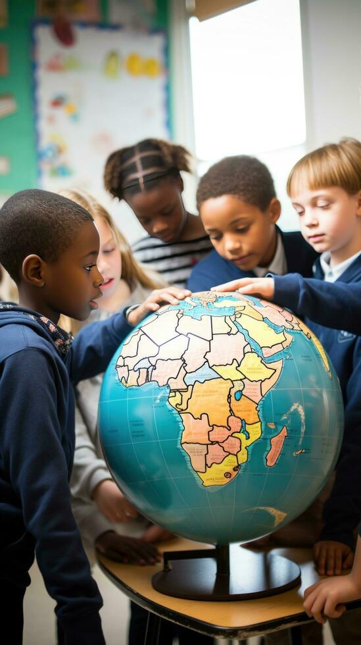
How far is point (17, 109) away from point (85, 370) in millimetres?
990

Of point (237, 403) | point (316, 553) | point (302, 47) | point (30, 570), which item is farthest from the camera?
point (30, 570)

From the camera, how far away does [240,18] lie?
1737 millimetres

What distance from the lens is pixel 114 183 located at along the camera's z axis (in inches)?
73.3

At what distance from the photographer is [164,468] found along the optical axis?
46.1 inches

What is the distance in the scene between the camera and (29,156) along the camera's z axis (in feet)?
6.92

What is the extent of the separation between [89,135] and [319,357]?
1241 mm

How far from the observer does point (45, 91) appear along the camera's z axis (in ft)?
6.82

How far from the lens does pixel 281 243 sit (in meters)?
1.65

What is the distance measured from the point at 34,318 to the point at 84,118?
1.09 m

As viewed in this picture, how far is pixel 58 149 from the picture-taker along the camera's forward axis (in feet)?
6.97

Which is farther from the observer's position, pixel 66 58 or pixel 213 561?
pixel 66 58

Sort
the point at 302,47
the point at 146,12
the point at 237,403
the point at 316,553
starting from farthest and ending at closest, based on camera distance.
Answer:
the point at 146,12 > the point at 302,47 > the point at 316,553 > the point at 237,403

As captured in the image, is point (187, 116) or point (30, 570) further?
point (30, 570)

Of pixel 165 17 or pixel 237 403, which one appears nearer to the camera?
pixel 237 403

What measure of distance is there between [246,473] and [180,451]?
0.40 feet

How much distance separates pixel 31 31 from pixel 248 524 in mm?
1657

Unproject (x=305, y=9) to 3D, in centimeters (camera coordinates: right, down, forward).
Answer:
(33, -83, 171)

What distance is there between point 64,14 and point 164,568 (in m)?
1.70

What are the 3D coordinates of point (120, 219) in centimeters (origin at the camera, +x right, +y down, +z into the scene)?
(-18, -30, 190)

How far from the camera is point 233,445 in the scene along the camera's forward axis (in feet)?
3.70

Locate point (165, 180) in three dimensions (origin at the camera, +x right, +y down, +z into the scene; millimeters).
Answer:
(-42, -399, 1809)

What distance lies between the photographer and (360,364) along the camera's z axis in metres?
1.48
